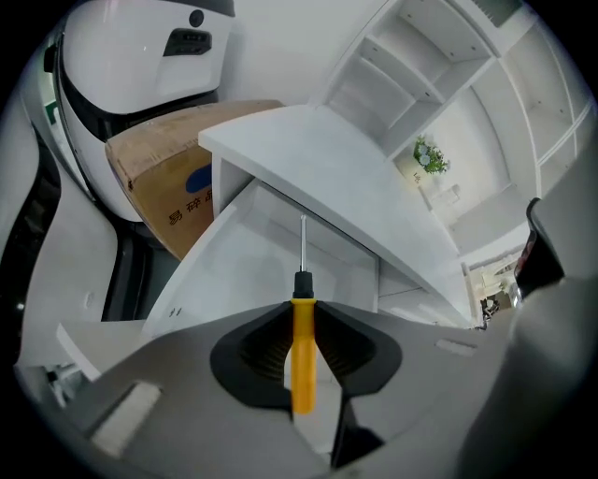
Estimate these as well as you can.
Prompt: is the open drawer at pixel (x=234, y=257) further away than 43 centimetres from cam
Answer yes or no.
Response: no

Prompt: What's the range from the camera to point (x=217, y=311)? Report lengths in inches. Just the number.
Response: 8.0

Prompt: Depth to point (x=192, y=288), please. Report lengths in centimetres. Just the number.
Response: 19.7

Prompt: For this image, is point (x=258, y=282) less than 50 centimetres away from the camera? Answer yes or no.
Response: yes

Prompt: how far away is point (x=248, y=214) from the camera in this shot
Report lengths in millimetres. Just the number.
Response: 299

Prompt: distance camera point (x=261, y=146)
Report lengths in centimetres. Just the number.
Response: 12.7

